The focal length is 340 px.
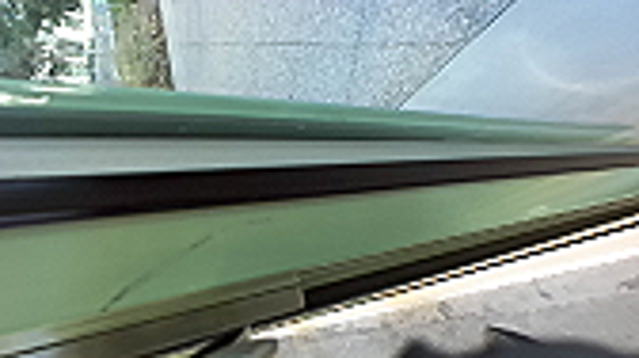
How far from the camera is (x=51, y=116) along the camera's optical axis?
14.3 centimetres

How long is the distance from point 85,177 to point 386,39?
1220 millimetres

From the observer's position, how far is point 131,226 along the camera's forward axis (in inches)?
5.52

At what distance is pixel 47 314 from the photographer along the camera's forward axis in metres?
0.141

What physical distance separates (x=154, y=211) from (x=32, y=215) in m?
0.039

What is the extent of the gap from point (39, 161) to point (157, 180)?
0.136 feet

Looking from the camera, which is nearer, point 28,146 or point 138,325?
point 28,146

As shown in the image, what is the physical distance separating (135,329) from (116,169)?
0.280 ft

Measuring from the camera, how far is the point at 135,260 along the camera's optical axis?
0.149 metres

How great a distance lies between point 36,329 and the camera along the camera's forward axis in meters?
0.143

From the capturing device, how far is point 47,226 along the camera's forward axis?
0.124 metres

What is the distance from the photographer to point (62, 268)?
135 millimetres

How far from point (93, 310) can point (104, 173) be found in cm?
6.4

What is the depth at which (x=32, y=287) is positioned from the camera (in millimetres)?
132

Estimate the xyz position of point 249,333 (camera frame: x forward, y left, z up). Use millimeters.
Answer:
(200, 41, -90)

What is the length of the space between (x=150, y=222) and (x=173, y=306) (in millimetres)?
56

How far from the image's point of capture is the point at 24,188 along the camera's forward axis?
0.395 ft

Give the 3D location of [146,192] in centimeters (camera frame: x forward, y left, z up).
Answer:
(14.0, 7.0, -0.6)

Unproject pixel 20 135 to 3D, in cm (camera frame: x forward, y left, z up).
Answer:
(13.6, 11.9, 1.7)

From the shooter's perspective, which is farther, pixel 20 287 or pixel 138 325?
pixel 138 325

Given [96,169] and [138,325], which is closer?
[96,169]
